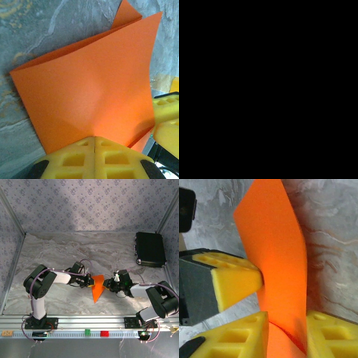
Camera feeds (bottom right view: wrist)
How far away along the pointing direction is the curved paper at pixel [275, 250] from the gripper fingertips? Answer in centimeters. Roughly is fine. The curved paper at pixel [275, 250]: 3 centimetres.
